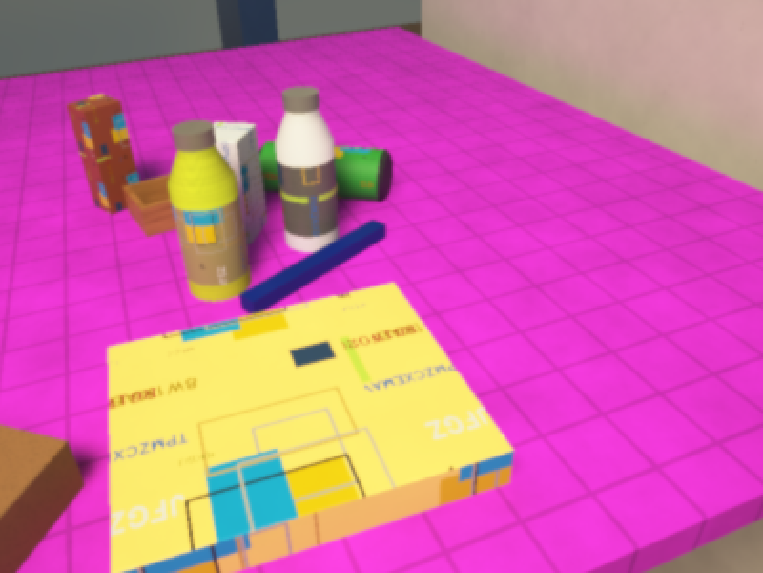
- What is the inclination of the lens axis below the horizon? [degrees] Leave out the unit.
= 34
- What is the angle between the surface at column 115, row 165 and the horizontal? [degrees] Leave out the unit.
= 90
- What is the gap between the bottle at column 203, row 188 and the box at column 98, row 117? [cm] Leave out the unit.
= 16.2
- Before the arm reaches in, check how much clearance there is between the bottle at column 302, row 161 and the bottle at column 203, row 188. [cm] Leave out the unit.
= 5.1
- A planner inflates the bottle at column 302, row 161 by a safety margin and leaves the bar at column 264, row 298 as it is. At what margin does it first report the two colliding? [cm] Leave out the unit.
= 1.1
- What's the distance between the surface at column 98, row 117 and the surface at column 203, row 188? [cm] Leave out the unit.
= 21.0
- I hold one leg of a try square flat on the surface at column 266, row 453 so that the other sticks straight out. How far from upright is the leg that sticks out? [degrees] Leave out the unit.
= 0
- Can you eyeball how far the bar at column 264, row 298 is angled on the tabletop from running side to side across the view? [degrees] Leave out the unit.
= 49
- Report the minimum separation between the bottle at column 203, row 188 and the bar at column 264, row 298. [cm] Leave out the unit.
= 1.6
